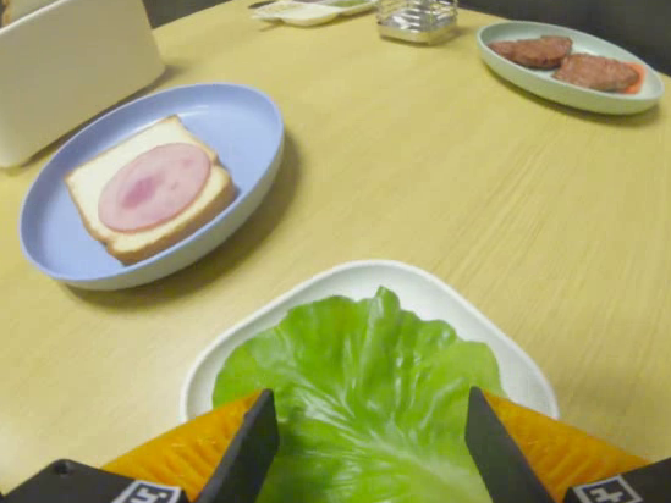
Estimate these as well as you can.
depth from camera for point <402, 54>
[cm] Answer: About 39.8 cm from the camera.
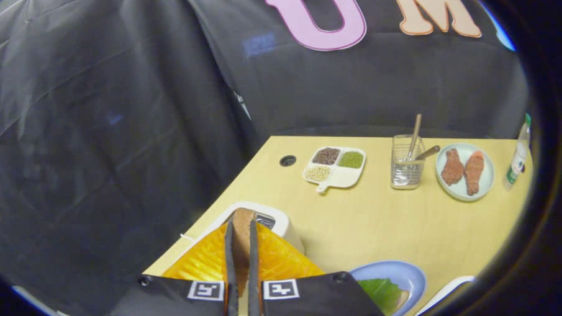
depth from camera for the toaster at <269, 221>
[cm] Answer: About 26.2 cm from the camera.
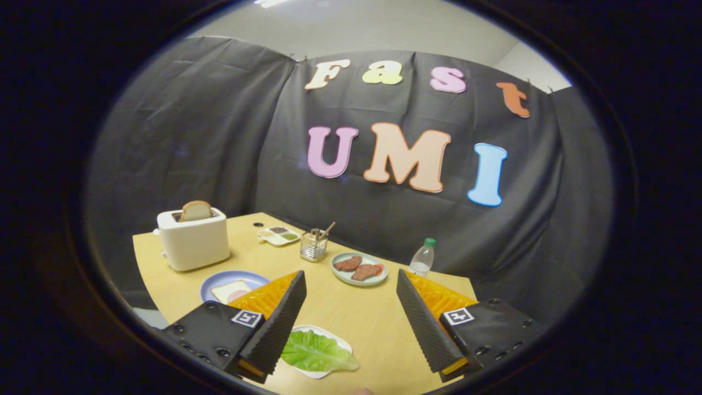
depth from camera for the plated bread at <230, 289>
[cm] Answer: About 32.2 cm from the camera.
